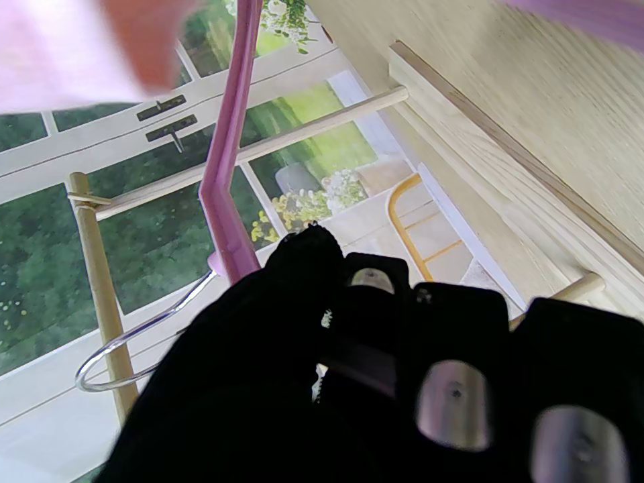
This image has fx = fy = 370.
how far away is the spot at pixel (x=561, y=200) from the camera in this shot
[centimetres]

Estimated at 25.7 centimetres.

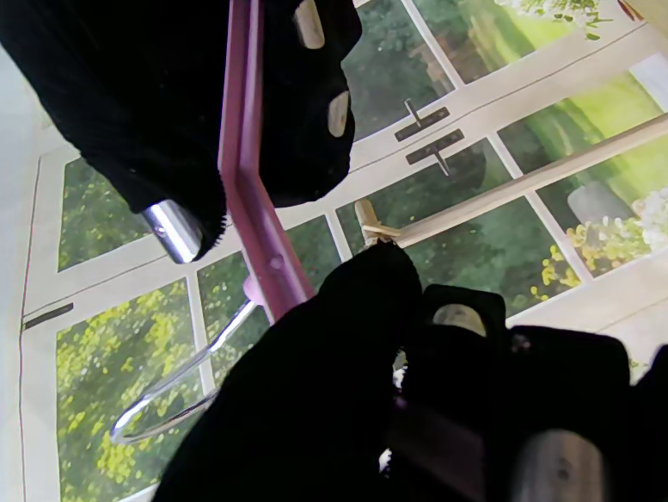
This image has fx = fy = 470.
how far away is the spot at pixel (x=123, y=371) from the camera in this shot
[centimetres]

Estimated at 54.0 centimetres.

